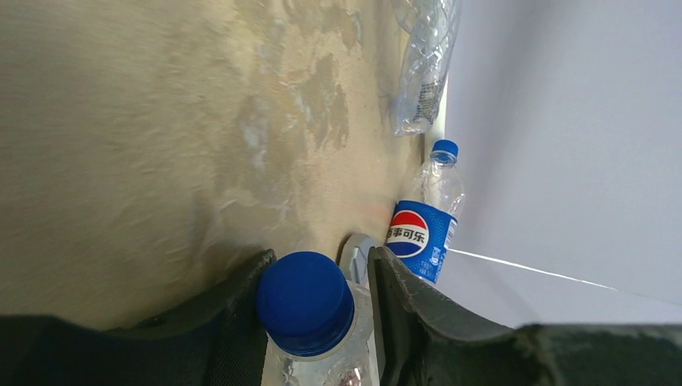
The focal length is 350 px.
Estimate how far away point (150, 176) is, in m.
0.086
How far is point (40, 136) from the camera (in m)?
0.063
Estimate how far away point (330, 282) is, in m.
0.111
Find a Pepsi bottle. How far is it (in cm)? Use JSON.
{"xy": [427, 211], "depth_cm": 36.5}
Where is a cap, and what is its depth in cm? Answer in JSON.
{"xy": [304, 297], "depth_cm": 10.7}
